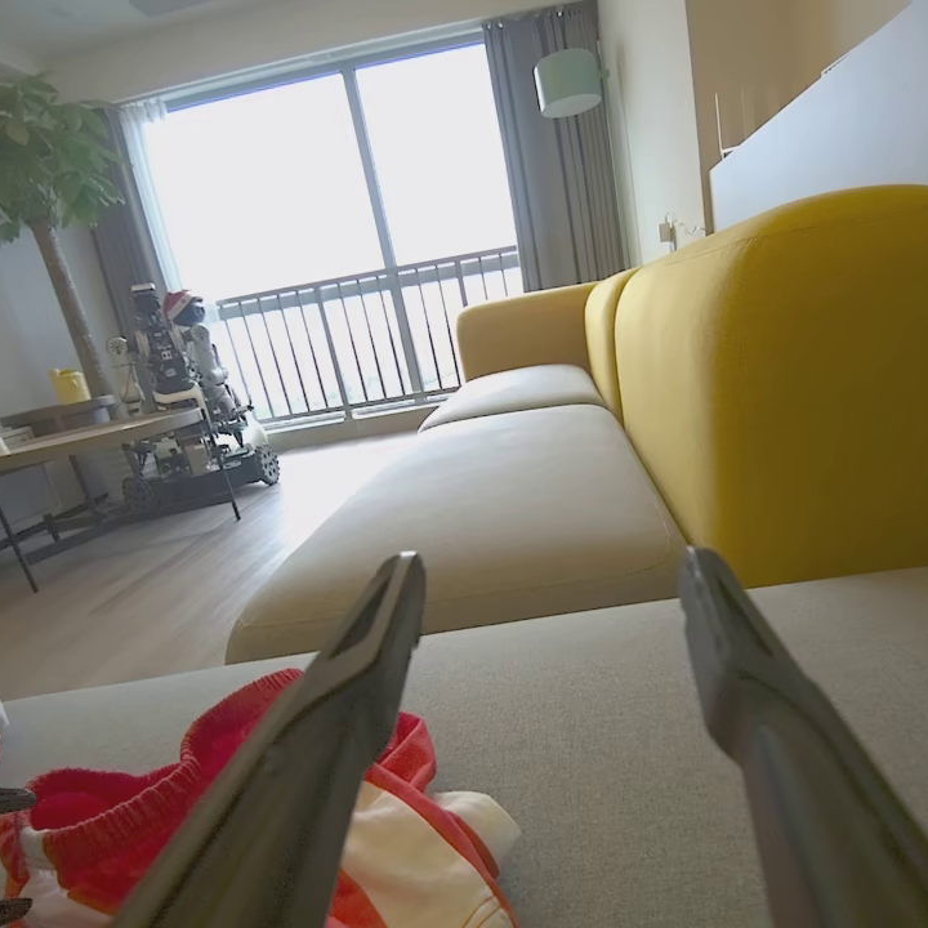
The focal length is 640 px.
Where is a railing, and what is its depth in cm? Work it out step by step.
Location: (331, 358)
Endpoints: (361, 275), (386, 410)
Apparent span = √((386 − 361)² + (410 − 275)²) = 137 px
Actual span ≈ 79.5 cm
Distance from the camera = focal length × actual span ÷ apparent span = 640 × 79.5 ÷ 137 = 371.4 cm
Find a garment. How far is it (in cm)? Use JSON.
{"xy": [429, 842], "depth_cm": 25.0}
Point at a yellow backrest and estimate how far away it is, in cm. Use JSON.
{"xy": [830, 333], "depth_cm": 56.2}
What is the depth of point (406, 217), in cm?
362.2
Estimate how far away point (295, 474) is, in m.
3.057
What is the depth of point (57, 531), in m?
2.610
